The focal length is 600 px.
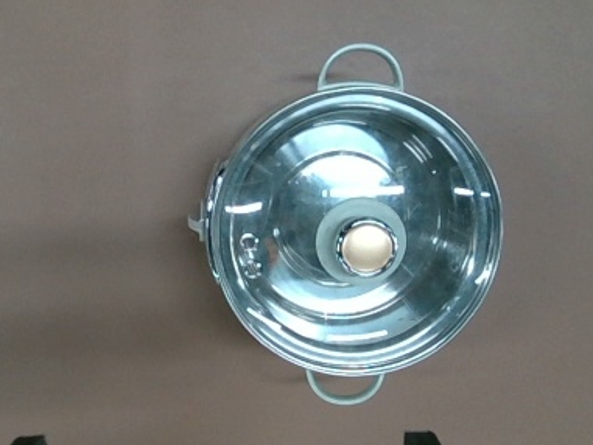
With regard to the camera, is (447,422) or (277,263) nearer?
(277,263)

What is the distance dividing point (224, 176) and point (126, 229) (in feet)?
0.580

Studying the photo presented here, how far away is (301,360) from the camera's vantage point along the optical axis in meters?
0.516

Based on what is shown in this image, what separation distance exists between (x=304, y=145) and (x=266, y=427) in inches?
12.23

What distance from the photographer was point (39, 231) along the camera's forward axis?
611 millimetres

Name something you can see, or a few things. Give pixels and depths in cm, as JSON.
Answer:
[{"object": "pot", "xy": [357, 246], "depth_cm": 45.4}]

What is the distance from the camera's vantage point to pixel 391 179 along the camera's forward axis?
1.949 ft

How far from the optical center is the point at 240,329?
0.637 m

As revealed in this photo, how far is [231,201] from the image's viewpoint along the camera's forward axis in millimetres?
515

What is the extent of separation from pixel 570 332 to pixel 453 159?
10.67 inches

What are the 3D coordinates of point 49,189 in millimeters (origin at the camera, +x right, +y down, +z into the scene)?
(-255, -34, 606)

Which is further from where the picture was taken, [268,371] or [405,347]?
[268,371]

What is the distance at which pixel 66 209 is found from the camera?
61.0cm

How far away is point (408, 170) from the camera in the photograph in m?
0.579

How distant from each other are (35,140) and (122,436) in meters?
0.328

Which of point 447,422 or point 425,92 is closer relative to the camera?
point 425,92

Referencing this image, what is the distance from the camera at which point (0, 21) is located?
22.90 inches

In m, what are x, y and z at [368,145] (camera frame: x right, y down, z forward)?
(0.068, -0.074, 0.585)
